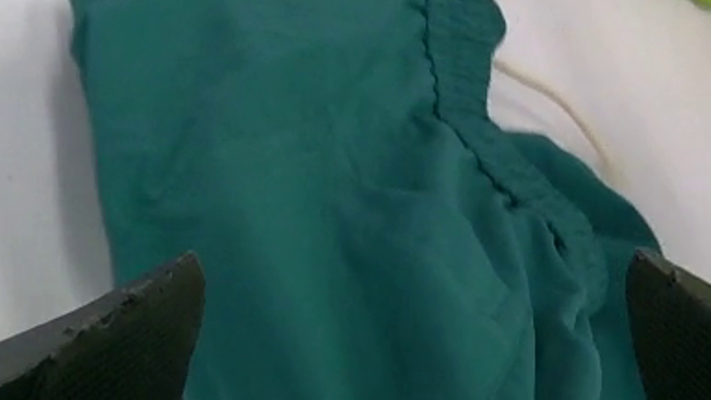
Query: The white drawstring at (560, 102) sits on which side of the fingers, left or right?
a. right b. left
Result: a. right
Query: how far is the cloth at (376, 287) off the gripper centerline, left or right?
Result: 0.8 centimetres left.
Query: How much farther forward along the approach axis is the white drawstring at (560, 102) than the fingertips?
a. 6.2 centimetres b. 26.2 centimetres c. 53.7 centimetres d. 12.8 centimetres
Result: b. 26.2 centimetres
Query: how far in front of the tool tip is the cloth at (376, 287), along the approach
a. 2.9 centimetres b. 4.4 centimetres
Result: a. 2.9 centimetres
